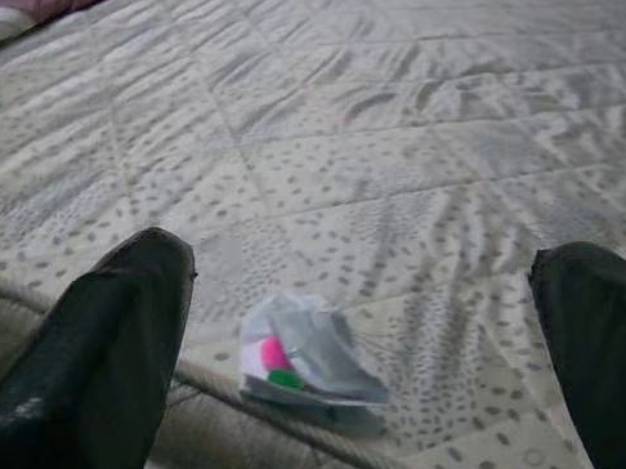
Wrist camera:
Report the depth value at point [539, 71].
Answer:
63.8cm
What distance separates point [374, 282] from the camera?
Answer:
35.9cm
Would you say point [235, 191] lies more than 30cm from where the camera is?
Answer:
yep
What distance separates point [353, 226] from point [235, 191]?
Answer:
10.0cm
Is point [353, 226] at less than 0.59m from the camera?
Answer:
yep
